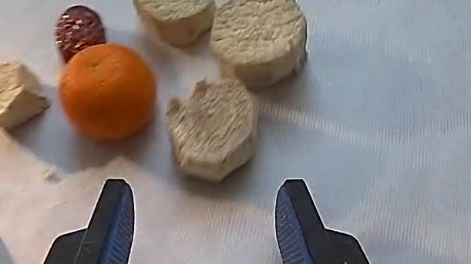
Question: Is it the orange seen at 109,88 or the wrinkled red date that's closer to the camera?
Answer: orange

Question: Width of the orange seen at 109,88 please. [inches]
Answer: 1.2

